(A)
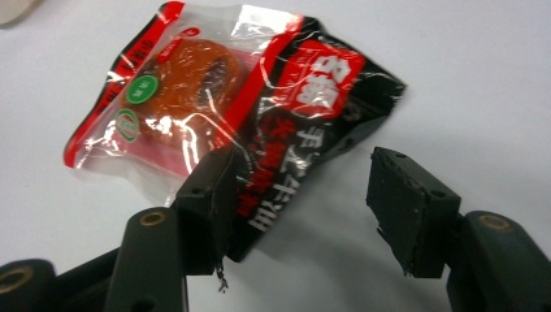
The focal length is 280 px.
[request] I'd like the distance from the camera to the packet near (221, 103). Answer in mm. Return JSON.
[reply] {"result_mm": 128}
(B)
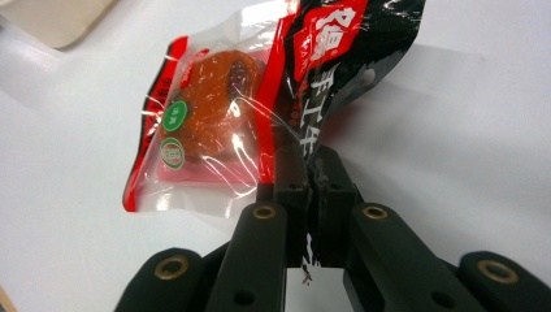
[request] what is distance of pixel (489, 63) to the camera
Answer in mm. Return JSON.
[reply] {"result_mm": 132}
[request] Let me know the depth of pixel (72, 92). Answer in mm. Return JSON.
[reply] {"result_mm": 220}
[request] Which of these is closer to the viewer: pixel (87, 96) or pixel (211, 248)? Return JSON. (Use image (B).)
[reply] {"result": "pixel (211, 248)"}
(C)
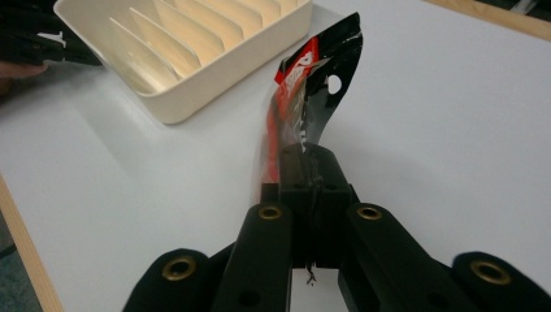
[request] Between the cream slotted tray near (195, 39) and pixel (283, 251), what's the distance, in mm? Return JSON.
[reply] {"result_mm": 291}
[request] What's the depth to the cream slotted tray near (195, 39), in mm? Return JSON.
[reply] {"result_mm": 298}
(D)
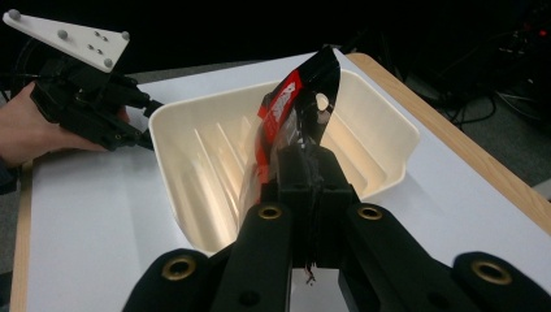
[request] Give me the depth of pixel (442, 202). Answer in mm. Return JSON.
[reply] {"result_mm": 336}
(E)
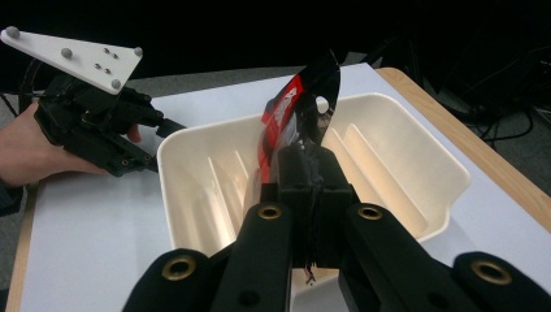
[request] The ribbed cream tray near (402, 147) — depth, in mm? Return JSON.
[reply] {"result_mm": 286}
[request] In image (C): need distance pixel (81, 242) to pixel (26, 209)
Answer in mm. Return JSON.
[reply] {"result_mm": 69}
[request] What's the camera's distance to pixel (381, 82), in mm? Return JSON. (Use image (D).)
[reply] {"result_mm": 521}
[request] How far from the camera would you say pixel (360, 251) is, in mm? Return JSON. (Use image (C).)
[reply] {"result_mm": 64}
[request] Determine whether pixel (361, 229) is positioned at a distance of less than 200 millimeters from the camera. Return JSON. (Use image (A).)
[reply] {"result": true}
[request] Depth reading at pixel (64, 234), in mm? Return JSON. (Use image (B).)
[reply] {"result_mm": 162}
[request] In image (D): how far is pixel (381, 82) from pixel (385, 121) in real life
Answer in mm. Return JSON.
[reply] {"result_mm": 250}
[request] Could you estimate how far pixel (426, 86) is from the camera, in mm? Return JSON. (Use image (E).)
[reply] {"result_mm": 1425}
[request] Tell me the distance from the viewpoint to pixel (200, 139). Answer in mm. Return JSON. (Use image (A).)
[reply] {"result_mm": 125}
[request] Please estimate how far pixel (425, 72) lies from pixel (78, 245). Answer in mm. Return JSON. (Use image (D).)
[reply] {"result_mm": 1611}
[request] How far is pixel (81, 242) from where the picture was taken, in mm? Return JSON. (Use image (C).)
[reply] {"result_mm": 225}
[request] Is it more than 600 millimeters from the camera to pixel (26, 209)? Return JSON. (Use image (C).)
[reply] {"result": false}
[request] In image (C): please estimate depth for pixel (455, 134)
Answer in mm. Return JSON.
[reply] {"result_mm": 253}
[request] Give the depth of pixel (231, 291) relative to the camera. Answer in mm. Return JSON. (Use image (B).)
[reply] {"result_mm": 49}
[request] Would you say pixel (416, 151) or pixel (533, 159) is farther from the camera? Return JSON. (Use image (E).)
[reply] {"result": "pixel (533, 159)"}
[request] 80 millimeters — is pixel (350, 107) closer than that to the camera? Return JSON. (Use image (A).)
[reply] {"result": false}
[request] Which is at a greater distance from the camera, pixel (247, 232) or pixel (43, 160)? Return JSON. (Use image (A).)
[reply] {"result": "pixel (43, 160)"}
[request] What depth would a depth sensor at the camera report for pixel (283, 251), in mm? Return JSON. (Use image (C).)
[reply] {"result_mm": 60}
